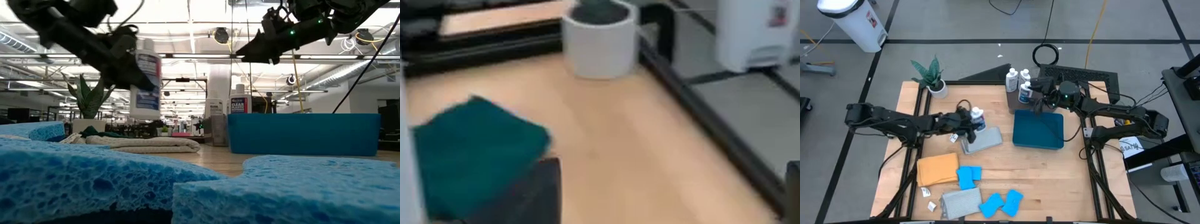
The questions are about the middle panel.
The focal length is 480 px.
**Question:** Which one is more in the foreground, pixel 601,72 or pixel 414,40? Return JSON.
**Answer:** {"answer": "pixel 414,40"}

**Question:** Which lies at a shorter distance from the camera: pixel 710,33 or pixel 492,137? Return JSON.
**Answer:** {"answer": "pixel 492,137"}

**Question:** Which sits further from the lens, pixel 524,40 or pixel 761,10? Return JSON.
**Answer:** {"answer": "pixel 761,10"}

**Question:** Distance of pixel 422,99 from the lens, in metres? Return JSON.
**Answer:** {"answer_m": 0.585}

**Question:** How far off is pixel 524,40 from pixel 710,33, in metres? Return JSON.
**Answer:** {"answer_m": 2.137}

